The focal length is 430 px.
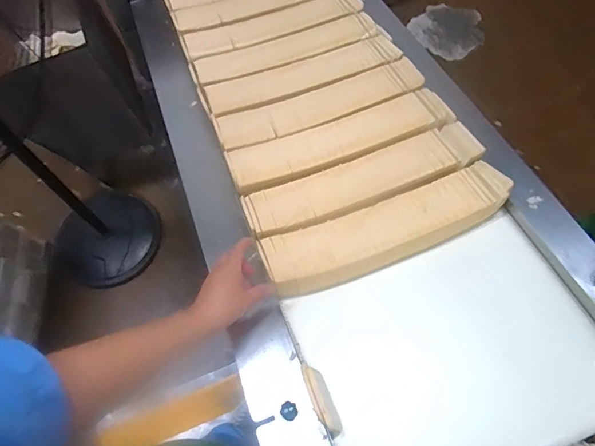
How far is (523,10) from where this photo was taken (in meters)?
2.17

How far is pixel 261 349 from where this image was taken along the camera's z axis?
586 mm

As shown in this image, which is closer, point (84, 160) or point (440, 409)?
point (440, 409)

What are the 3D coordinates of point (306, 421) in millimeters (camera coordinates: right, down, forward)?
(12, 251, 540)

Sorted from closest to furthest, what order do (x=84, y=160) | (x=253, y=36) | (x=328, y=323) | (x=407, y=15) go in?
(x=328, y=323), (x=253, y=36), (x=84, y=160), (x=407, y=15)

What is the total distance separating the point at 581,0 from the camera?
2.02m

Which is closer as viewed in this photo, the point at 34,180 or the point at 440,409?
the point at 440,409

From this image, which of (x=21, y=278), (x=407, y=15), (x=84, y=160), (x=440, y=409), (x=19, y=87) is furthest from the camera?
(x=407, y=15)

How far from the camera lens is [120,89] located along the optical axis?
1.44 metres

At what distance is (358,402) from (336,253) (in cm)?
21.2

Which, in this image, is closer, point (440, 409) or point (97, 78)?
point (440, 409)

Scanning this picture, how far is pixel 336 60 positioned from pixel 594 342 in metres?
0.62

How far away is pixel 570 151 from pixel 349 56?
5.546 feet

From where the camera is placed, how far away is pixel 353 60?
0.81 meters

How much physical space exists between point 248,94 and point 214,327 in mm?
472

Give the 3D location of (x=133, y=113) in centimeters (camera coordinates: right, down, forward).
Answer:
(-60.7, -40.4, 157.8)

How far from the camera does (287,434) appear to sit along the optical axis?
1.752ft

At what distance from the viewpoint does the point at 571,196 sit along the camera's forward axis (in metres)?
1.97

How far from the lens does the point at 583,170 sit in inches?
77.32

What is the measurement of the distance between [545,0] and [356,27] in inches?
71.16

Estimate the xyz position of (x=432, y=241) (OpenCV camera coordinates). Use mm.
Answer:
(200, 28, 633)

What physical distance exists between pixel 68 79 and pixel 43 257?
61.0 centimetres

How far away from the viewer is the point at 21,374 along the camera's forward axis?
0.31 m
